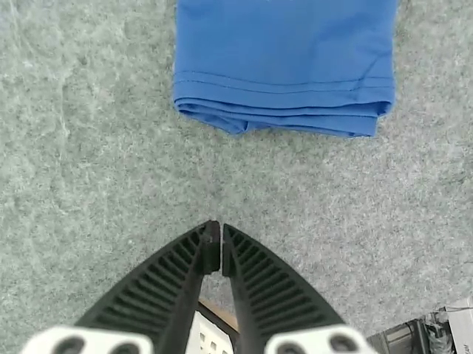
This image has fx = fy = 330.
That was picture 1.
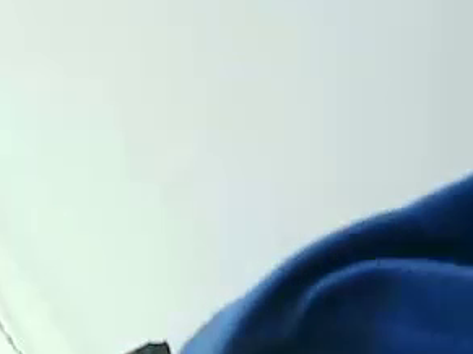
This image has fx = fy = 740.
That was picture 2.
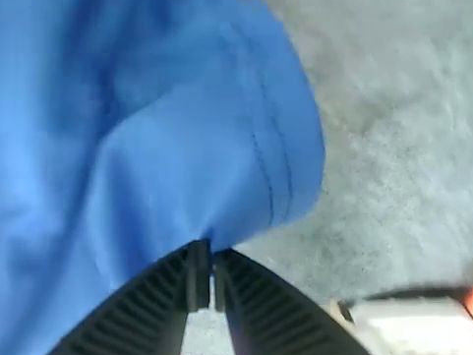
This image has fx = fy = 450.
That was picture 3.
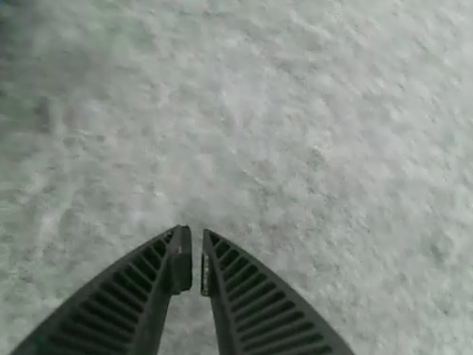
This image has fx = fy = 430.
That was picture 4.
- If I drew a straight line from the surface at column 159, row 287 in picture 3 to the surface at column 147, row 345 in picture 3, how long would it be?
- Roughly 2.1 cm in a straight line.
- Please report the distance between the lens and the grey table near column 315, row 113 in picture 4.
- About 21.8 cm.
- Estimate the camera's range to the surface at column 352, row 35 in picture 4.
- It's roughly 24.7 cm from the lens.
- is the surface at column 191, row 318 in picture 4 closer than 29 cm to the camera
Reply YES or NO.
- YES
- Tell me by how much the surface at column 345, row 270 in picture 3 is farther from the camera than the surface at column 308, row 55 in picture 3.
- Roughly 5.8 cm farther from the camera.
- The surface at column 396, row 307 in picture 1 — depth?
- The depth is 26.8 cm.
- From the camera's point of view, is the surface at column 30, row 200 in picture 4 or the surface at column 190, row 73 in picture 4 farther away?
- The more distant is the surface at column 190, row 73 in picture 4.
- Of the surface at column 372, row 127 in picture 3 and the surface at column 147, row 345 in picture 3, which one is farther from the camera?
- The surface at column 372, row 127 in picture 3 is further away.
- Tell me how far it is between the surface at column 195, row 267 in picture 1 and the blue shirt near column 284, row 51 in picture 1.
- Somewhere around 15.3 cm.
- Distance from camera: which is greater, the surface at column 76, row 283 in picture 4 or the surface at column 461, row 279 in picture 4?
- The surface at column 461, row 279 in picture 4, it's more distant.
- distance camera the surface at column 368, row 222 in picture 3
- The depth is 21.1 cm.
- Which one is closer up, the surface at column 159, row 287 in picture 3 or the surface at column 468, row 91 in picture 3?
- The surface at column 159, row 287 in picture 3 is closer to the camera.
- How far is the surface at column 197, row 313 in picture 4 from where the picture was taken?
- I'd estimate 16.5 cm.
